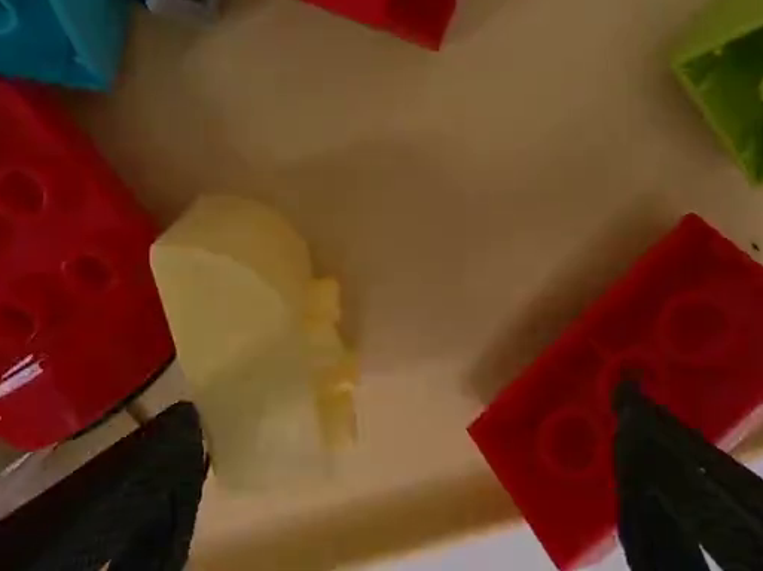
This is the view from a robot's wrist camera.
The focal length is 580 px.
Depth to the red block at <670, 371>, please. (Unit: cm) 10.6 cm
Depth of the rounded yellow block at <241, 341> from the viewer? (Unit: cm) 9.3 cm
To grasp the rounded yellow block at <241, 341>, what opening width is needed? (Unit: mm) 30 mm
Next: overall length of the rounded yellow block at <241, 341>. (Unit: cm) 5.3 cm
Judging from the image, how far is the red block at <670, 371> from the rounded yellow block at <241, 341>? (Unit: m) 0.076 m
